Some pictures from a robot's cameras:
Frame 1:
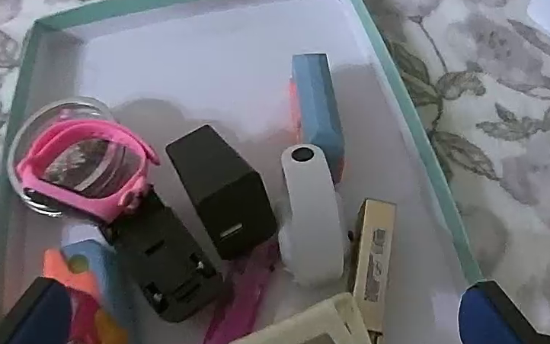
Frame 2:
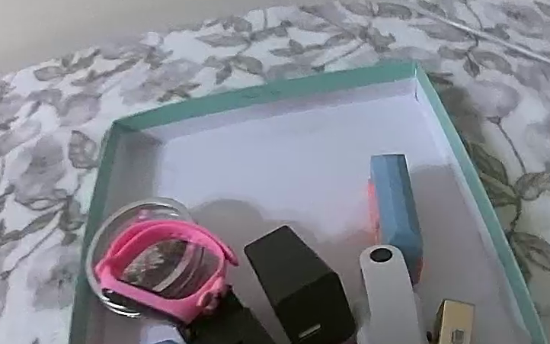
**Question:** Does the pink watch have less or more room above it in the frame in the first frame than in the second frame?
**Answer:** Less.

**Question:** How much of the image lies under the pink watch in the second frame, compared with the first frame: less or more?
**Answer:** Less.

